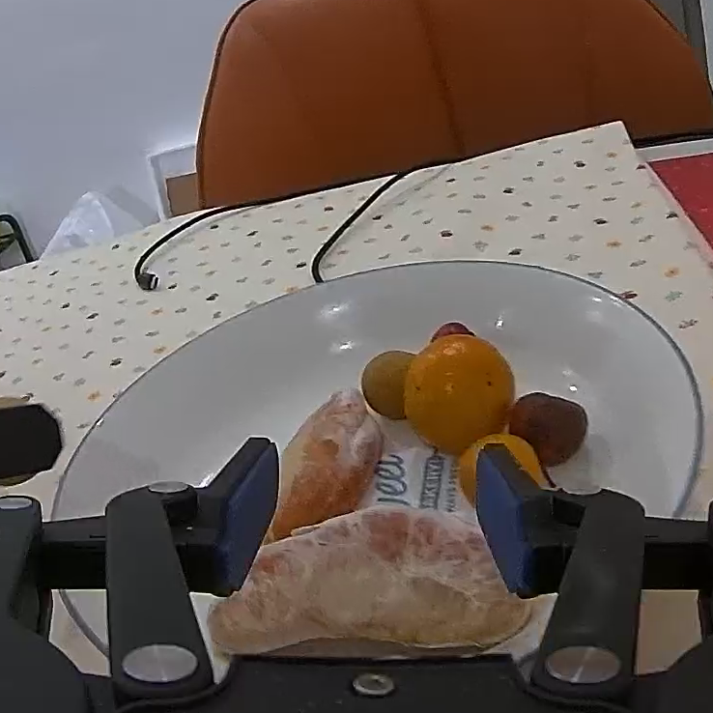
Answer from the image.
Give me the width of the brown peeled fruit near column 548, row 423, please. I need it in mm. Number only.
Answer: 25
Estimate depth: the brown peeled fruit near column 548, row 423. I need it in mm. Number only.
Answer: 215
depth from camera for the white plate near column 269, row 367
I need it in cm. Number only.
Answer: 29
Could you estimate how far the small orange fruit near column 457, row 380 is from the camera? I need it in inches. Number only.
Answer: 9
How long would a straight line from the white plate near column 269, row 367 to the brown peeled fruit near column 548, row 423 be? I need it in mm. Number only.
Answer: 123
